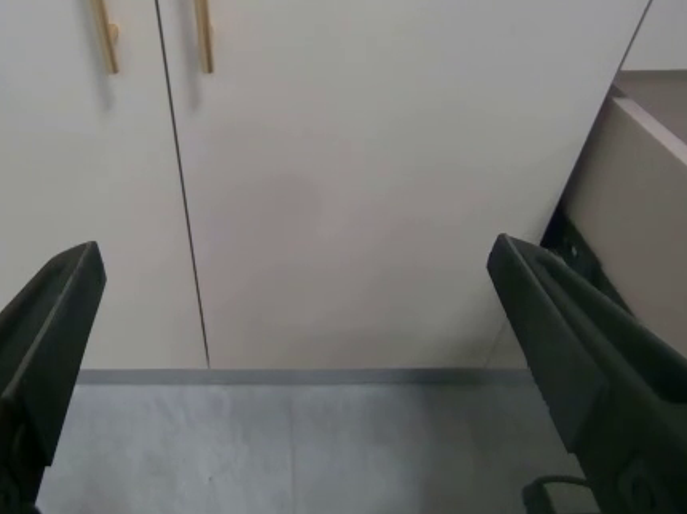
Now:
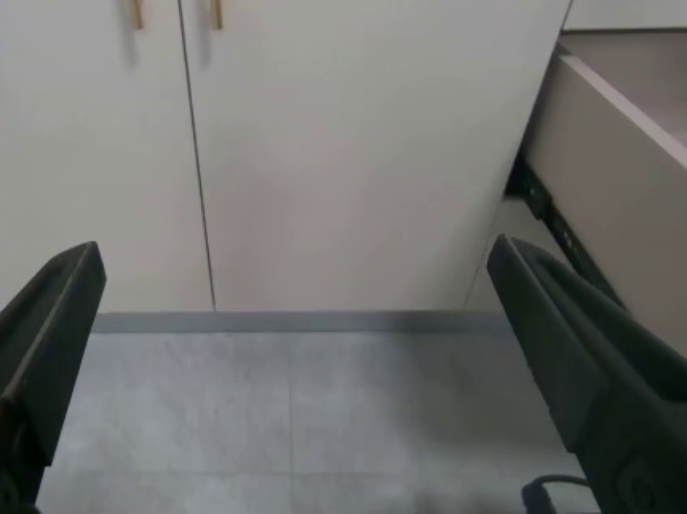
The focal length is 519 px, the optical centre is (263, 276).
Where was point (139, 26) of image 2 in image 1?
[114, 70]
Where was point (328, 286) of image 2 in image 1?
[335, 342]
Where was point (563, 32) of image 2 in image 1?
[620, 73]
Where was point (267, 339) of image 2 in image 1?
[267, 390]
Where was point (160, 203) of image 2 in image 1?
[144, 259]
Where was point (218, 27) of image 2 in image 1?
[207, 71]
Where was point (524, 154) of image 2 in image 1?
[567, 206]
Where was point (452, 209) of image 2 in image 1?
[479, 265]
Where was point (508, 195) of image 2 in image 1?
[543, 249]
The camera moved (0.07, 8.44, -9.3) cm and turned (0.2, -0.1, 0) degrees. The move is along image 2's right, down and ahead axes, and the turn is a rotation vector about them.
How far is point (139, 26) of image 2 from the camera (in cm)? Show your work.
In image 1: (114, 70)
Lens distortion: small
With the camera's turn undone = (114, 70) rotated by (-0.2, 0.1, 0) degrees = (115, 72)
Shift in y = 72 - 26 = 46 px
Pixels from centre = 72 - 276 = -204 px
Depth = (focal length · move down - pixels from centre · move ahead) / shift = (519 · 8.44 - (-204) · (-9.3)) / 46 = (4380.36 - 1897.2) / 46 = 2483.16 / 46 = 54.0 cm
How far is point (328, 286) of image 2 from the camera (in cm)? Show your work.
In image 1: (335, 342)
Lens distortion: small
With the camera's turn undone = (335, 342) rotated by (-0.2, 0.1, 0) degrees = (336, 344)
Shift in y = 344 - 286 = 58 px
Pixels from centre = 344 - 276 = 68 px
Depth = (focal length · move down - pixels from centre · move ahead) / shift = (519 · 8.44 - 68 · (-9.3)) / 58 = (4380.36 - (-632.4)) / 58 = 5012.76 / 58 = 86.4 cm
